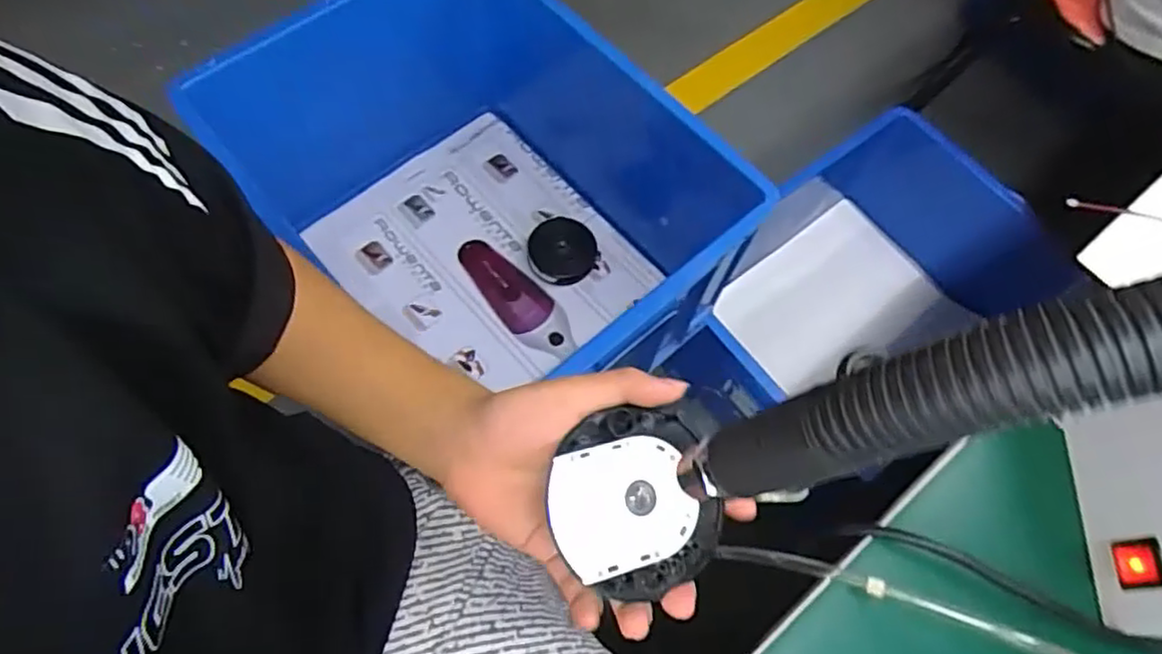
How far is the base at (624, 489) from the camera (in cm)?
33.5
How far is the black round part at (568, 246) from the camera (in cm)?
93.5
